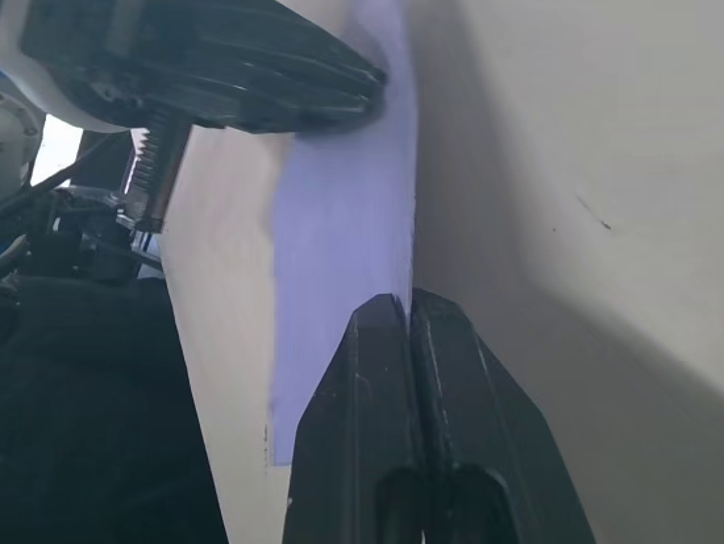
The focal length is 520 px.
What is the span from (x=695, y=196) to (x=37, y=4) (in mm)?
155

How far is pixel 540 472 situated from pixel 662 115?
0.060 meters

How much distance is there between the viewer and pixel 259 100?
0.420ft

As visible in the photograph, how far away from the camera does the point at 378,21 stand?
146mm

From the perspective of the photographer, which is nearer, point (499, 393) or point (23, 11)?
point (499, 393)

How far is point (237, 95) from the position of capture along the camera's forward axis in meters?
0.129

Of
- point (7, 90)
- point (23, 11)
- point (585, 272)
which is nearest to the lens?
point (585, 272)

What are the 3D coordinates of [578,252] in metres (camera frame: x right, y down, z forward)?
(0.038, -0.003, 0.090)

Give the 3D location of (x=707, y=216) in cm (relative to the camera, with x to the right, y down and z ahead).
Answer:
(5.2, -0.8, 7.6)

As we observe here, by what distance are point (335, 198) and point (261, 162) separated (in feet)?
0.256

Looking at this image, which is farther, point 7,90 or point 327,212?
point 7,90

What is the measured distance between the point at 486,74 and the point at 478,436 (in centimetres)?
8.3

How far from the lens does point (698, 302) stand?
0.249ft

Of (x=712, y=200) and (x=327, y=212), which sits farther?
(x=327, y=212)

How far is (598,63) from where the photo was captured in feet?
0.302

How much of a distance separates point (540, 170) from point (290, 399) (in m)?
0.105

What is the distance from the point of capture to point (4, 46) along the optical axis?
0.432 feet

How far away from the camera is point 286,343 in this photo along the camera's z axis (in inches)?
6.66

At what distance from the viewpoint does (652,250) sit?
0.081 m

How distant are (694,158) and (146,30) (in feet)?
0.436

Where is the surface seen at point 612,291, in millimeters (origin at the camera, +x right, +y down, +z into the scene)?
(41, 3, 85)

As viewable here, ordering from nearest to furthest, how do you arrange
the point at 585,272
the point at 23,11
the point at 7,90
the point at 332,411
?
the point at 332,411
the point at 585,272
the point at 23,11
the point at 7,90

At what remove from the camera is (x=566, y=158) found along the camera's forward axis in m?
0.095
